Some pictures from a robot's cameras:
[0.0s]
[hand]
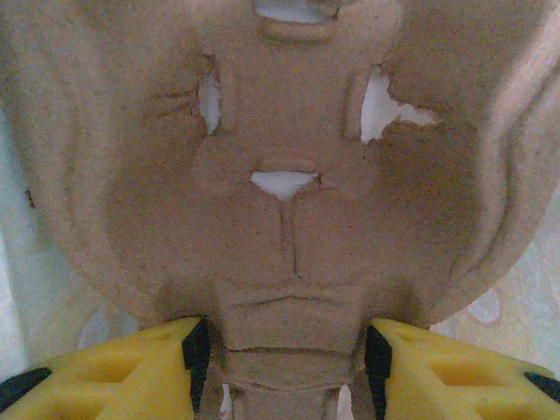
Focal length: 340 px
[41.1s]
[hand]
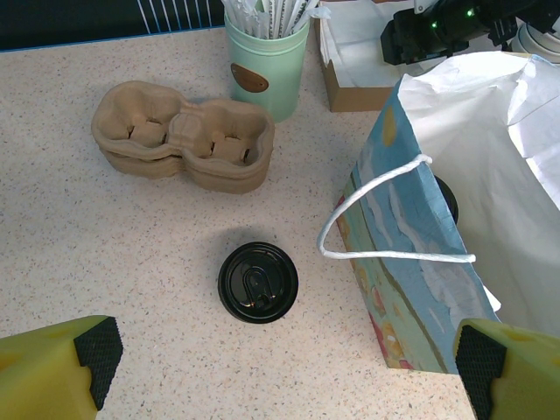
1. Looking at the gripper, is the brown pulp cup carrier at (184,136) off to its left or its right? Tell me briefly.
The brown pulp cup carrier at (184,136)? left.
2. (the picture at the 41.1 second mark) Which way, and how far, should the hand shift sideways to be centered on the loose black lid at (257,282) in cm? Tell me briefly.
It's 3.1 cm left.
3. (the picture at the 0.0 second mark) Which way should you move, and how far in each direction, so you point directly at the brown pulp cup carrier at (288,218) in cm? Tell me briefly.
0.1 cm right and 2.5 cm up, then it's aligned.
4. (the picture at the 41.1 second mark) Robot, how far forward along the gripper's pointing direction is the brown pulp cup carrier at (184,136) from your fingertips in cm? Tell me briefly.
The brown pulp cup carrier at (184,136) is 33.3 cm ahead.
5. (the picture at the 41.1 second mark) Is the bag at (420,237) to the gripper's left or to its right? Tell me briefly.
Hmm, right.
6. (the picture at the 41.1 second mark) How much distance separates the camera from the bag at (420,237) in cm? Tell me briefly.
Roughly 23.4 cm.
